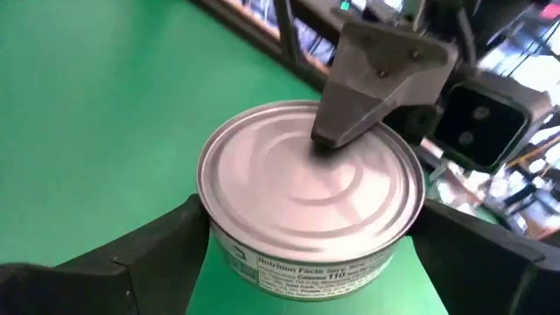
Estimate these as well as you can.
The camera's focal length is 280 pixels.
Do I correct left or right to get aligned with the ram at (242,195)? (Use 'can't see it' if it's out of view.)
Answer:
can't see it
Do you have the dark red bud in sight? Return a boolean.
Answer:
false
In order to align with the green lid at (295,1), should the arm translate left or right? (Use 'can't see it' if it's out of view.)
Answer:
can't see it
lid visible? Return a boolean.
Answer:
true
